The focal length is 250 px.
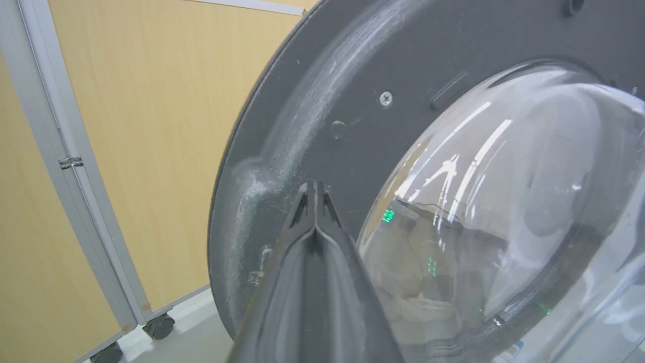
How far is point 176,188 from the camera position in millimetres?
571

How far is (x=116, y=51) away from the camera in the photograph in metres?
0.436

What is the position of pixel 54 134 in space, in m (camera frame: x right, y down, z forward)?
(-0.473, -0.072, 0.415)

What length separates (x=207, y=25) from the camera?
52.3 cm

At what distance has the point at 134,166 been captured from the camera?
1.660 feet

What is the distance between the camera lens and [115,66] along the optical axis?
1.448 feet

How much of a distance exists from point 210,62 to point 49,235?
0.472 metres

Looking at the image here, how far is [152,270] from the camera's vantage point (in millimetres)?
587

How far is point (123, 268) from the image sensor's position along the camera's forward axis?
1.776 ft

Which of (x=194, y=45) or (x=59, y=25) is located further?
(x=194, y=45)

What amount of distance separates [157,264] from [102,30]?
0.507 meters

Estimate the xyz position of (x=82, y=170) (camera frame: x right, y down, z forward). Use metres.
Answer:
(-0.453, -0.008, 0.453)

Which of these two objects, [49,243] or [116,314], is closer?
[49,243]

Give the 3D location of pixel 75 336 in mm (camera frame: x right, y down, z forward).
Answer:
(-555, 368, 520)

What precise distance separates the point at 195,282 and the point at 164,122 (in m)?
0.437

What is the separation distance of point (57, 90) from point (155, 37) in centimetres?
19.3

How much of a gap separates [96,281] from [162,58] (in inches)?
19.75

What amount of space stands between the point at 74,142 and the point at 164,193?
0.616ft

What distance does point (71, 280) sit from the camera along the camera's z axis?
1.604 ft

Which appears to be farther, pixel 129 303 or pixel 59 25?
pixel 129 303

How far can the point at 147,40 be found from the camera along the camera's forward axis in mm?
459
